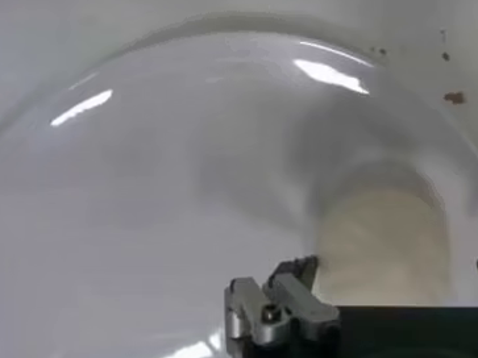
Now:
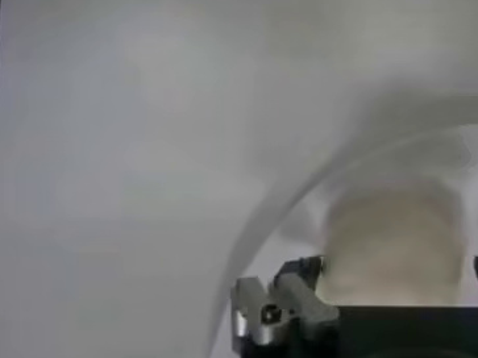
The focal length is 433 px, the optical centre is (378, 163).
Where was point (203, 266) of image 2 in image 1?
out of view
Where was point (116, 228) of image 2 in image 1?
out of view
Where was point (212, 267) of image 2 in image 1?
out of view
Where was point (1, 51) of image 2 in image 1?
out of view
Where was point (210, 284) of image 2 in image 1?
out of view
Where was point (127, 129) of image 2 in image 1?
out of view
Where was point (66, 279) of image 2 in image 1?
out of view
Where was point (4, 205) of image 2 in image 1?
out of view
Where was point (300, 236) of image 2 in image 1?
[15, 180]
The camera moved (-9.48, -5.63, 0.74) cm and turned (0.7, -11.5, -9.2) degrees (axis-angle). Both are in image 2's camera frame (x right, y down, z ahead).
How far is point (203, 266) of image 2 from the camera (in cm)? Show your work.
Same point in image 1: out of view, so can't triangulate
Estimated depth ≈ 26.0 cm
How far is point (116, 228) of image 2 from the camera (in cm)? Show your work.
Same point in image 1: out of view, so can't triangulate
Estimated depth ≈ 26.1 cm
